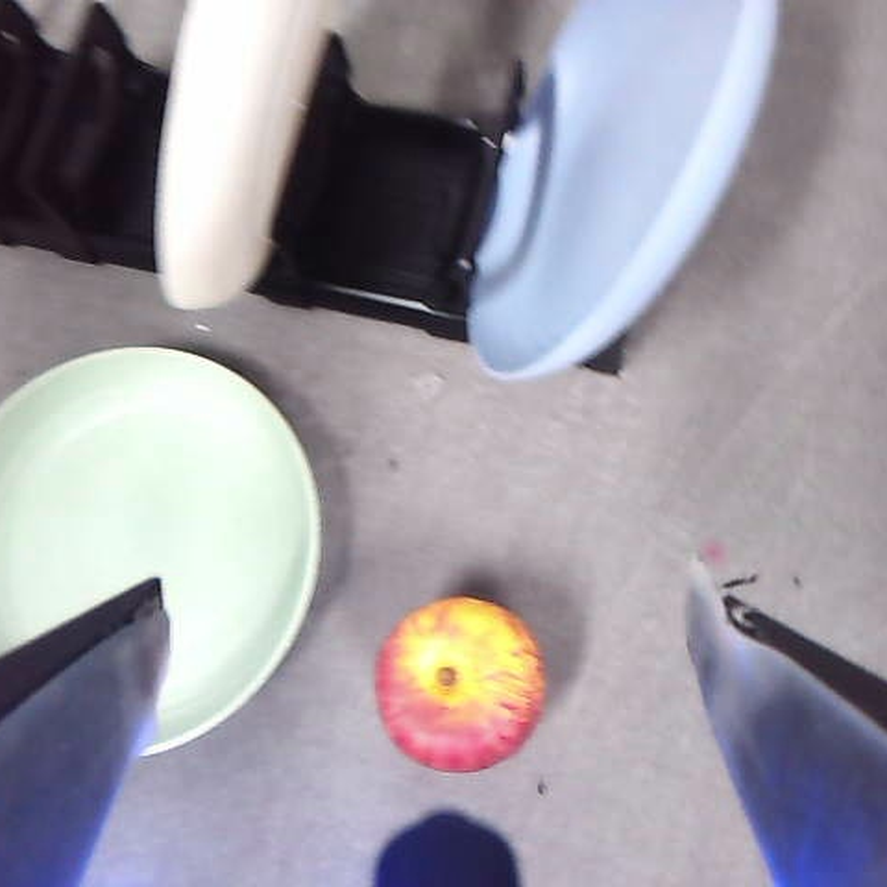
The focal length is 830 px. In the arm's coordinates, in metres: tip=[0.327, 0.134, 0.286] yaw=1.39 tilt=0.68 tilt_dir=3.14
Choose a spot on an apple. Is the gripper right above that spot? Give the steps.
Apple: pixel (461, 680)
Where the gripper would land: (502, 656)
Error right in the picture ≈ -0.017 m
Error up in the picture ≈ -0.009 m
Picture right, in the arm's axes = (cos(yaw), sin(yaw)) = (cos(1.39), sin(1.39)) = (0.180, 0.984)
Picture up, in the arm's axes = (-sin(yaw), cos(yaw)) = (-0.984, 0.180)
Move = error right · picture right + error up · picture up = -0.017 · (0.180, 0.984) + (-0.009) · (-0.984, 0.180) = (0.006, -0.018) m
Target = tip + move = (0.327, 0.134) + (0.006, -0.018) = (0.333, 0.116) m
Distance to move = √(0.006² + (-0.018)²) = 0.019 m
Lined up (within 0.02 m)? 0.019 < 0.02, so yes
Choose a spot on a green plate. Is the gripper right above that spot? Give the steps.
Green plate: pixel (122, 518)
Where the gripper would land: (502, 656)
Error right in the picture ≈ -0.199 m
Error up in the picture ≈ 0.072 m
Picture right, in the arm's axes = (cos(yaw), sin(yaw)) = (cos(1.39), sin(1.39)) = (0.180, 0.984)
Picture up, in the arm's axes = (-sin(yaw), cos(yaw)) = (-0.984, 0.180)
Move = error right · picture right + error up · picture up = -0.199 · (0.180, 0.984) + 0.072 · (-0.984, 0.180) = (-0.107, -0.183) m
Target = tip + move = (0.327, 0.134) + (-0.107, -0.183) = (0.220, -0.049) m
Distance to move = √((-0.107)² + (-0.183)²) = 0.212 m
Lined up (within 0.02 m)? 0.212 ≥ 0.02, so no
